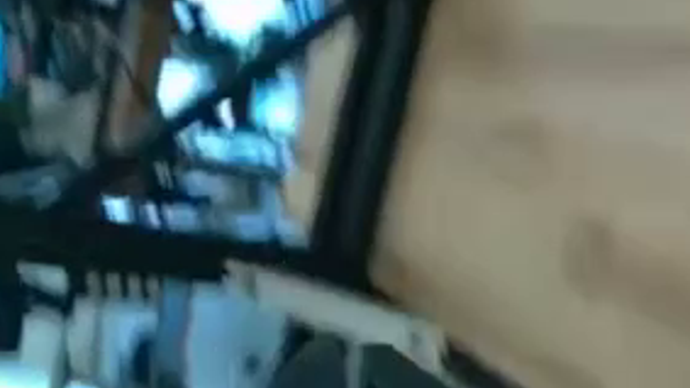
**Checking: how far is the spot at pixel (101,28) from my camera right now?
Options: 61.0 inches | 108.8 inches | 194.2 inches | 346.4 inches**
61.0 inches

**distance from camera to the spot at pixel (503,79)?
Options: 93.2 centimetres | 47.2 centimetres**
47.2 centimetres

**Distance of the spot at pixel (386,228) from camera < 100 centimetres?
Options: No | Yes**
Yes

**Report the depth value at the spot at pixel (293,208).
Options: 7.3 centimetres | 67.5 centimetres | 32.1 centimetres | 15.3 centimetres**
67.5 centimetres

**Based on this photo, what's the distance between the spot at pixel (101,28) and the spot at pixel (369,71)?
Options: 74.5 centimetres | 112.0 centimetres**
112.0 centimetres

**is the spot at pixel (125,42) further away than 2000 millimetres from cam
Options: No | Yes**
No

